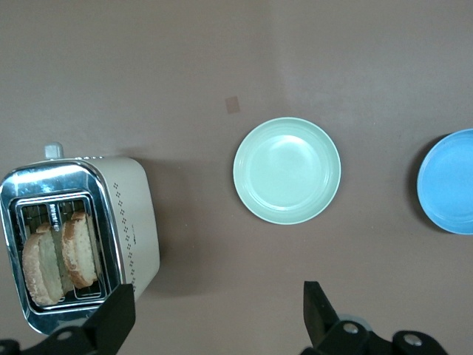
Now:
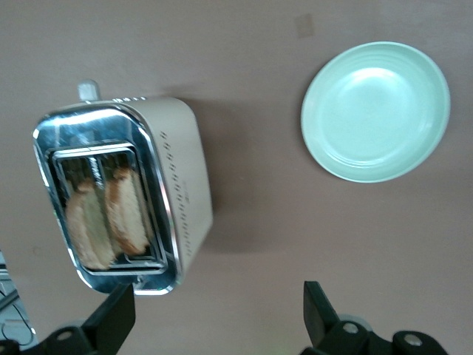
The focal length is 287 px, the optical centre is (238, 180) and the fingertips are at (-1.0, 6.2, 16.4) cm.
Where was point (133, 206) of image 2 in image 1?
[85, 244]
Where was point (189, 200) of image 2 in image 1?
[136, 241]
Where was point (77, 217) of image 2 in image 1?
[34, 253]
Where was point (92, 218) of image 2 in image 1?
[46, 256]
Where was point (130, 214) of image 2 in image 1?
[82, 250]
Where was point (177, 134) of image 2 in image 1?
[128, 185]
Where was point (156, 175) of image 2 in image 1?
[108, 218]
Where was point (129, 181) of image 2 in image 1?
[84, 222]
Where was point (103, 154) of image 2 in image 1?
[62, 201]
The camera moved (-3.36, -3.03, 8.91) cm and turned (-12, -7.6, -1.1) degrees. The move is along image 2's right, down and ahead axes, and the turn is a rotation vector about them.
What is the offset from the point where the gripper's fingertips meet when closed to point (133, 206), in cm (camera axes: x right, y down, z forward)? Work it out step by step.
Same point in image 1: (85, 244)
Lens distortion: small
Corrected for the turn = (85, 244) rotated by (12, 7.6, 1.1) degrees = (133, 179)
Shift in y = 179 - 206 = -27 px
Pixels from centre = 179 - 180 = -1 px
Depth = (focal length · move down - pixels from centre · move ahead) / shift = (287 · (-3.03) - (-1) · 8.91) / (-27) = (-869.61 - (-8.91)) / (-27) = -860.7 / (-27) = 31.9 cm
Right of the camera = (x - centre x) · depth / focal length = (133 - 238) · 31.9 / 287 = -11.7 cm
Down from the camera = (y - centre y) · depth / focal length = (206 - 180) · 31.9 / 287 = 2.9 cm
Offset = (right, down, depth) - fingertips = (-11.7, 2.9, 31.9) - (-1.0, 6.2, 16.4) = (-10.7, -3.3, 15.5) cm
Between the fingers? no
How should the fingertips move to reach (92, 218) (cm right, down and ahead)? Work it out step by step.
Same point in image 1: (46, 256)
Lens distortion: small
Corrected for the turn = (46, 256) rotated by (12, 7.6, 1.1) degrees = (101, 188)
Shift in y = 188 - 218 = -30 px
Pixels from centre = 188 - 180 = 8 px
Depth = (focal length · move down - pixels from centre · move ahead) / shift = (287 · (-3.03) - 8 · 8.91) / (-30) = (-869.61 - 71.28) / (-30) = -940.89 / (-30) = 31.4 cm
Right of the camera ≈ -16.2 cm
Down from the camera ≈ 4.2 cm
Offset = (right, down, depth) - fingertips = (-16.2, 4.2, 31.4) - (-1.0, 6.2, 16.4) = (-15.2, -2.0, 15.0) cm
Between the fingers? no
